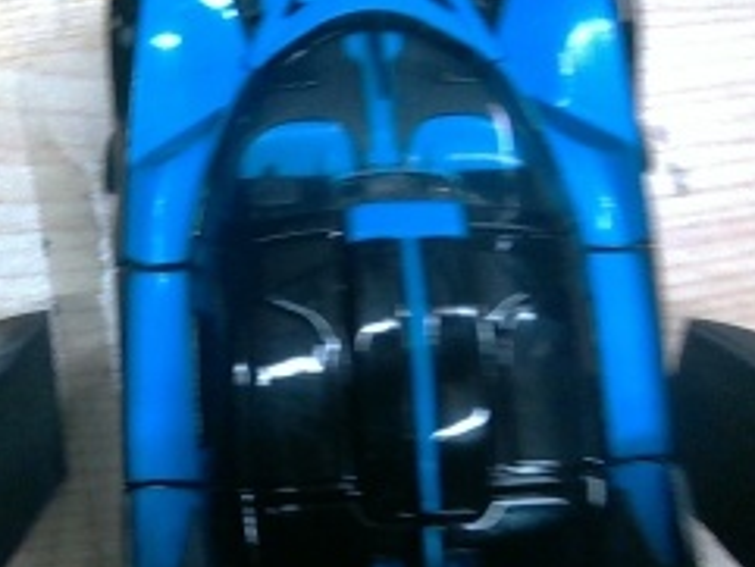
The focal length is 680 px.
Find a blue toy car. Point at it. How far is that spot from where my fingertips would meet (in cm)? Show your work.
Where the fingertips would meet: pixel (355, 371), depth ≈ 11.4 cm
Blue toy car: pixel (405, 509), depth ≈ 6.5 cm
Forward = object depth − fingertip depth = 6.5 − 11.4 = -4.9 cm
Right of the fingertips ≈ 0.1 cm
Down from the fingertips ≈ 1.0 cm
Distance = √(forward² + right² + down²) = √((-4.9)² + 0.1² + 1.0²) = 5.0 cm
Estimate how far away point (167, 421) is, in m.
0.068
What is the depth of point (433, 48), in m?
0.076
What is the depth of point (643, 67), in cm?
11.0
